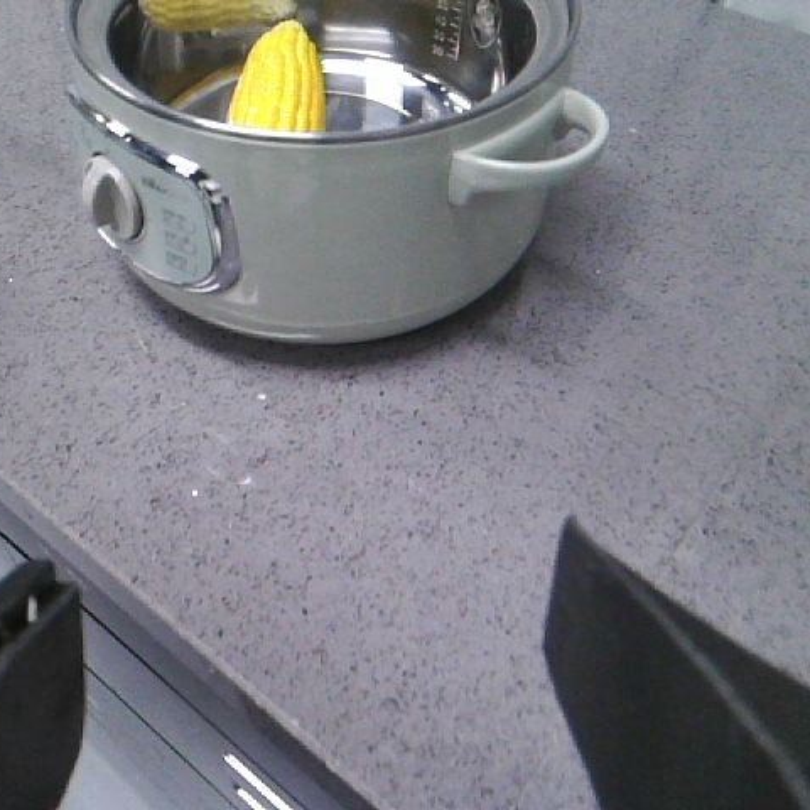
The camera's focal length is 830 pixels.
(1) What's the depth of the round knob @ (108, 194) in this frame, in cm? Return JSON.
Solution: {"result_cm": 36.8}
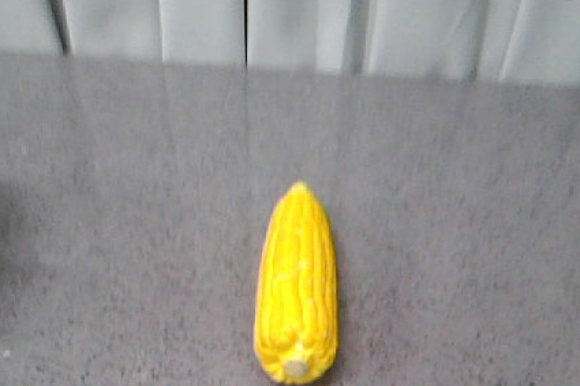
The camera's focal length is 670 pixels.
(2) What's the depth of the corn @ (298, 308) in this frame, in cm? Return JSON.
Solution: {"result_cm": 37.8}
